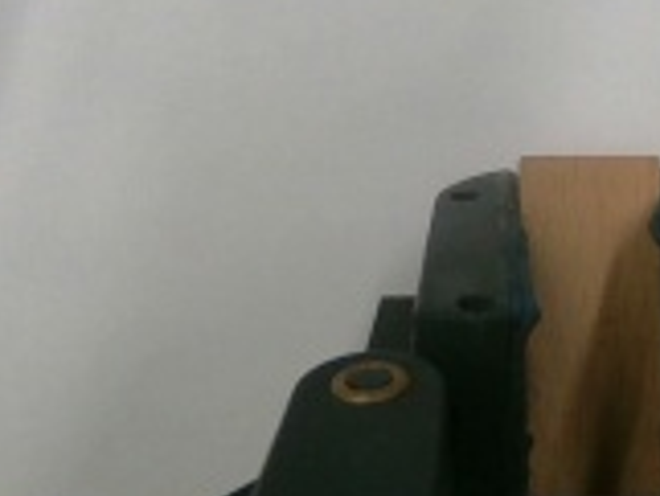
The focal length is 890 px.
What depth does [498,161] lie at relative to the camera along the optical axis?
4.63 inches

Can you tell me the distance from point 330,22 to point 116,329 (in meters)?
0.050

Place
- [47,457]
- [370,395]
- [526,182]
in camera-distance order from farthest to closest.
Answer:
[47,457], [526,182], [370,395]

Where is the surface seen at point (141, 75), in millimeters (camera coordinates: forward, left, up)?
(131, 24, 23)

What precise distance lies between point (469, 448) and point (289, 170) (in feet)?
0.176

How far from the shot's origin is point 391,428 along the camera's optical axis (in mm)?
72

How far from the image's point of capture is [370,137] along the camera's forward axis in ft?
0.400

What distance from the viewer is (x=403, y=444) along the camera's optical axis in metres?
0.069

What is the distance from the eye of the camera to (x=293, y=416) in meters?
0.075

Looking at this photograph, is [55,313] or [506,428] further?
[55,313]

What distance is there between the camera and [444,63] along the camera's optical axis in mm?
122

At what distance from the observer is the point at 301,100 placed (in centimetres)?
12.5

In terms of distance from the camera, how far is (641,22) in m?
0.117

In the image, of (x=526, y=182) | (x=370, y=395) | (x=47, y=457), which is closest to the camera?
(x=370, y=395)

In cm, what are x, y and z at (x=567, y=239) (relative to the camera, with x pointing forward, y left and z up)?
(10.0, -2.7, 0.1)

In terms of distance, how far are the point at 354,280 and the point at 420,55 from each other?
32 mm

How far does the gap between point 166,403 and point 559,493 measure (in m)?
0.052

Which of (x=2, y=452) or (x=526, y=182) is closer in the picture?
(x=526, y=182)

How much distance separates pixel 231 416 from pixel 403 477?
5.7 centimetres

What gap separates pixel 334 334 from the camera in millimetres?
118

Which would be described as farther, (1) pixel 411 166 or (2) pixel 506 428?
(1) pixel 411 166

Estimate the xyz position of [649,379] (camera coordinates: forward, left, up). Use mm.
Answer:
(96, -36, -15)

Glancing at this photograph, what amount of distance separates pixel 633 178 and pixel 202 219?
0.188ft
